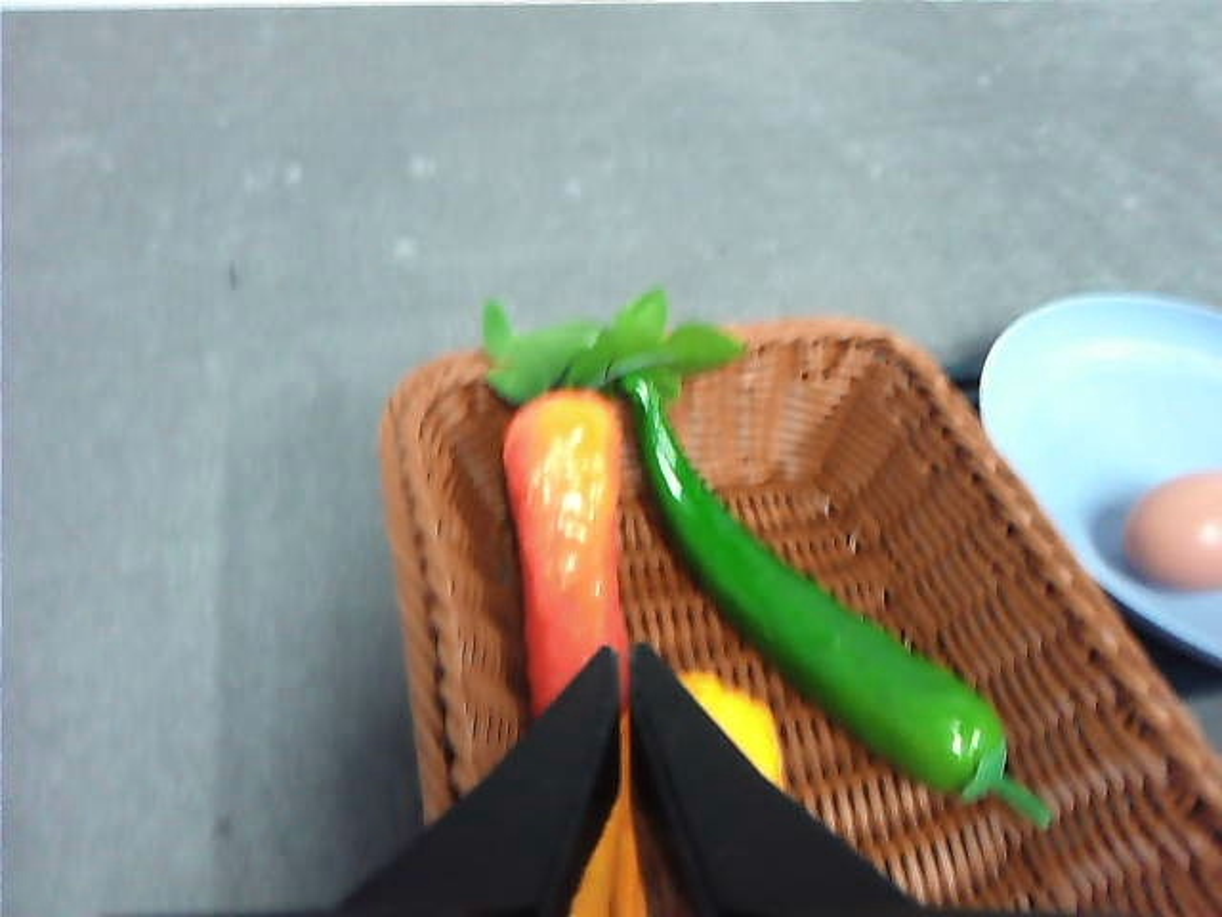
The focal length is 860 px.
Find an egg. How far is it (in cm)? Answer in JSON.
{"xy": [1173, 526], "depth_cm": 32.5}
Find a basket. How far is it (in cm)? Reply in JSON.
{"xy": [833, 438], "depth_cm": 34.1}
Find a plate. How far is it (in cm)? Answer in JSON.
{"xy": [1100, 386], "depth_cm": 41.5}
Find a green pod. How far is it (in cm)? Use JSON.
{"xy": [923, 717], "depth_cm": 24.8}
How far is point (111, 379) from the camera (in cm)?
35.4
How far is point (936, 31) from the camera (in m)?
0.677
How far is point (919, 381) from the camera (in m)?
0.315
